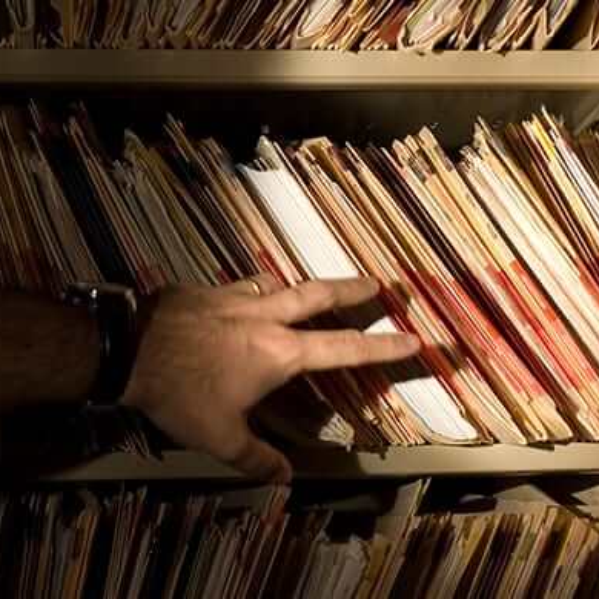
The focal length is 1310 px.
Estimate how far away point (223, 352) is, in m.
0.732
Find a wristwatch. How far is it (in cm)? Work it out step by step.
Location: (109, 335)
Opposite edges: (103, 283), (117, 404)
Apparent size = sqrt((117 - 103)**2 + (404 - 283)**2) = 122 px
Real size ~ 6.8 cm
Depth = focal length * real size / apparent size = 1310 * 6.8 / 122 = 73.0 cm
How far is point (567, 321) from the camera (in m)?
0.797
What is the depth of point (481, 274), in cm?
79.9
